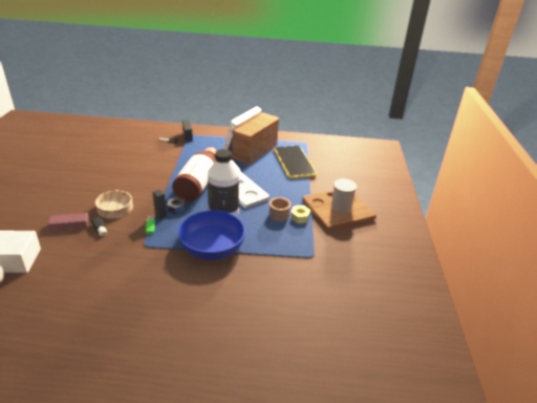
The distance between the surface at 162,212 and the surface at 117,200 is 4.5 inches.
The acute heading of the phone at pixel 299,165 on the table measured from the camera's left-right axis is 76 degrees.
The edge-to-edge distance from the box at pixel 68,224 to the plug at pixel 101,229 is 0.3 inches.
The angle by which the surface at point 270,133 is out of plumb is 0 degrees.
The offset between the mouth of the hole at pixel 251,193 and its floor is 0.2 inches.
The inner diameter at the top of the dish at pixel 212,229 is 4.5 inches.
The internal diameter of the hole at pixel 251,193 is 1.2 inches.
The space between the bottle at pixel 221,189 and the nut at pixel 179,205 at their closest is 1.8 inches.
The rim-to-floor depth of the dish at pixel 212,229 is 1.1 inches.
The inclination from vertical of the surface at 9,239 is 90 degrees.
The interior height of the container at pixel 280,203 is 0.9 inches.
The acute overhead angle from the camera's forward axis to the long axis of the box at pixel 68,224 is 77 degrees.
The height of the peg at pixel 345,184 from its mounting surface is 2.1 inches.
